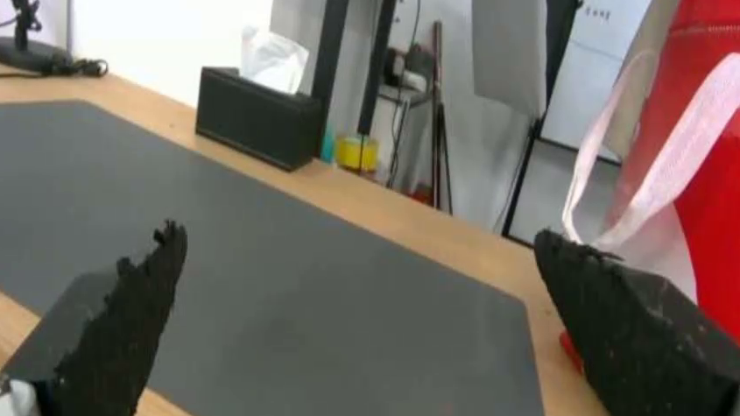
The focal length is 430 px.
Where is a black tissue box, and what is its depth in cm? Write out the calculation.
Pixel: (270, 124)
Endpoints: (198, 96), (320, 141)
Apparent span = √((320 − 198)² + (141 − 96)²) = 130 px
Actual span ≈ 24.5 cm
Distance from the camera = focal length × actual span / apparent span = 430 × 24.5 / 130 = 81.0 cm
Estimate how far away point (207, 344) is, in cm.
35.2
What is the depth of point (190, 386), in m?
0.311
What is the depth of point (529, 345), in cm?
48.8
